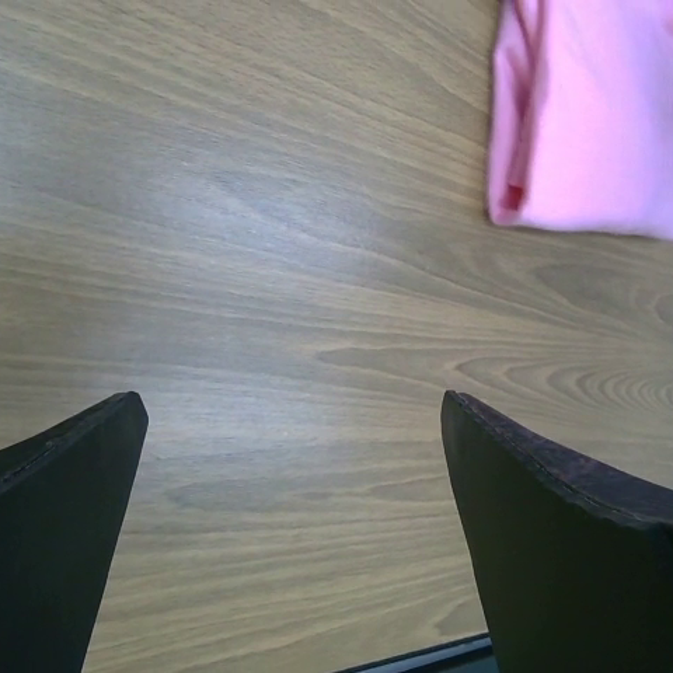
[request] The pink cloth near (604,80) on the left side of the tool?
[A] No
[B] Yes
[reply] A
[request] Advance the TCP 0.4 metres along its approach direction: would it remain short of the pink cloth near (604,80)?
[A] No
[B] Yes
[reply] A
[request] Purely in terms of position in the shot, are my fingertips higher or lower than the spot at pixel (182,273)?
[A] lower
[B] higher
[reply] A
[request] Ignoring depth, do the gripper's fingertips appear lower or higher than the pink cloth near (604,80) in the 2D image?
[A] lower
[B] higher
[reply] A
